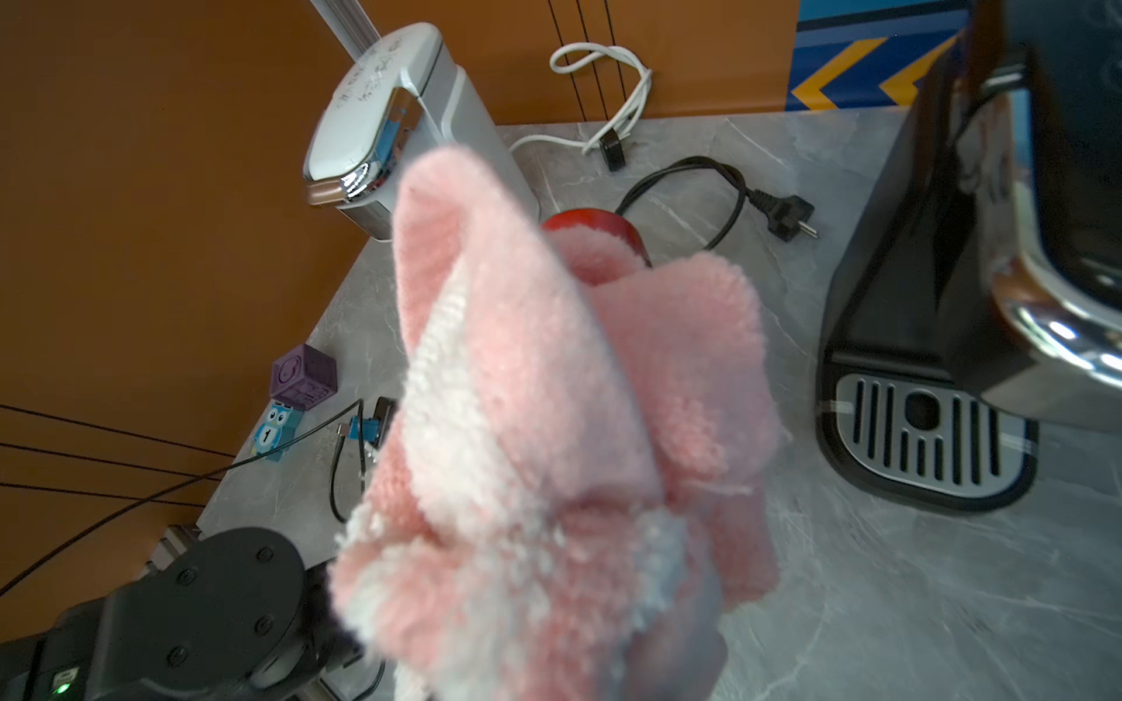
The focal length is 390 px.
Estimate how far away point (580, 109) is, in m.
0.610
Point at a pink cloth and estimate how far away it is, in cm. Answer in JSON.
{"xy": [555, 541], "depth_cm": 4.8}
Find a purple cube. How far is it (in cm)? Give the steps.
Pixel: (305, 381)
Edge pixels: (273, 364), (335, 391)
Size in the image = √((335 - 273)² + (391 - 364)²) = 68 px
True size ≈ 8.7 cm
Depth = focal length × true size / size in the image = 390 × 8.7 / 68 = 49.9 cm
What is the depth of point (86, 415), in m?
0.471
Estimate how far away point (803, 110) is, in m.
0.484
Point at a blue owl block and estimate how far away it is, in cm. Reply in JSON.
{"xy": [274, 431], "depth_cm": 53.0}
